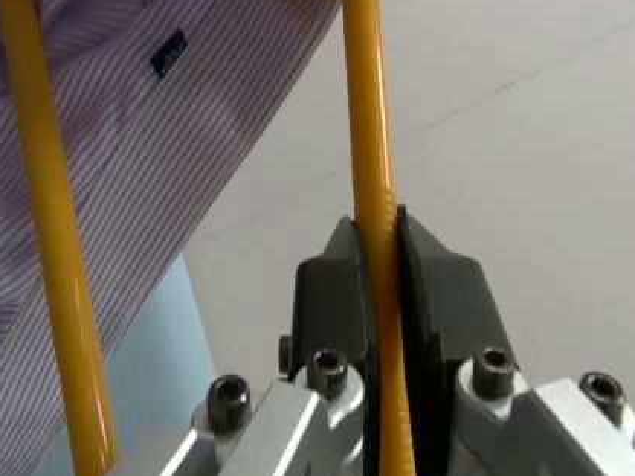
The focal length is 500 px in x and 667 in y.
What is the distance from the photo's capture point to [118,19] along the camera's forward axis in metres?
0.164

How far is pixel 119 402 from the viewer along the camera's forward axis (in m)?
0.503

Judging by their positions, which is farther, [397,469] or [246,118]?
[246,118]

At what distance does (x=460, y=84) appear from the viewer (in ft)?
2.130

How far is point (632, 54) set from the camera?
0.643 m

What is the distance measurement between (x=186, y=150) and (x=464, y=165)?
517 millimetres

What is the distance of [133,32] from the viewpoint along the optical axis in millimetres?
163

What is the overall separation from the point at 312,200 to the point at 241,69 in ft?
1.543

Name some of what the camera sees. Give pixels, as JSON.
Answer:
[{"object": "hanger", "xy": [367, 118]}]

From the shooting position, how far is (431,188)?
0.624 meters

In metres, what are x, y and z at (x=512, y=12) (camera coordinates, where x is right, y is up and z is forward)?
(0.264, 0.228, 0.667)

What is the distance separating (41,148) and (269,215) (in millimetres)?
492

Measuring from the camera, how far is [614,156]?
63.3 centimetres

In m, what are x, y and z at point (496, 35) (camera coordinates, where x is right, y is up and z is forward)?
(0.242, 0.203, 0.663)

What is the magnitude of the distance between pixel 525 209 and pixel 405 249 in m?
0.549

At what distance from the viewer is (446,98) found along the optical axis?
646mm

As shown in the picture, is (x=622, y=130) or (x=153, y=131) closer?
(x=153, y=131)

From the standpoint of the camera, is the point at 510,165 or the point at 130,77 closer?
the point at 130,77
